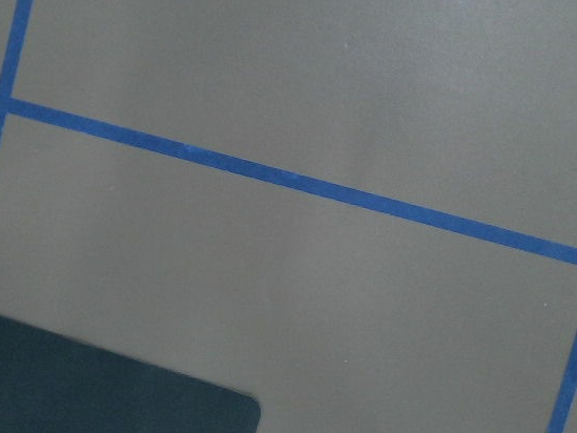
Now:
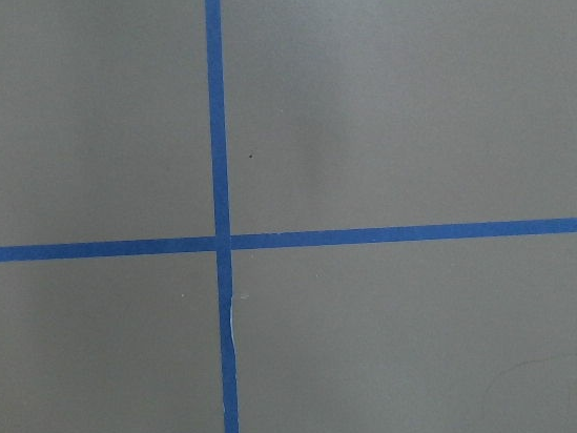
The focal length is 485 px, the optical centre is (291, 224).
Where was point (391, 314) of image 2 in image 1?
out of view
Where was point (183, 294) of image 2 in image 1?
[546, 304]
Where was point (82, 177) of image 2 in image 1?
[486, 151]
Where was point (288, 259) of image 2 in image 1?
out of view
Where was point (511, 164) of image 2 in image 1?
out of view
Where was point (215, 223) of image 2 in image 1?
out of view
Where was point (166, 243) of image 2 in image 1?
[548, 245]
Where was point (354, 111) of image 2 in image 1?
out of view
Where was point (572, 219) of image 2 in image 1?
out of view
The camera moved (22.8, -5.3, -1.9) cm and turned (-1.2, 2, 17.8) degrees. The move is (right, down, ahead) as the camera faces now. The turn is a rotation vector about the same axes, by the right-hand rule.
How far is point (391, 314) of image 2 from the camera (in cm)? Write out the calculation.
Same point in image 1: out of view, so can't triangulate
Depth ~ 33.2 cm
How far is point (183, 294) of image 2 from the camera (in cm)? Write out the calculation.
Same point in image 1: (546, 304)
Lens distortion: small
Corrected for the turn = (546, 304) rotated by (1.2, -2, -17.8) degrees = (535, 215)
Parallax in x = 535 - 183 = 352 px
Pixels from centre = 535 - 291 = 244 px
Depth = (focal length * move right - pixels from centre * move ahead) / parallax = (485 * 22.8 - 244 * (-1.9)) / 352 = (11058 - (-463.6)) / 352 = 11521.6 / 352 = 32.7 cm
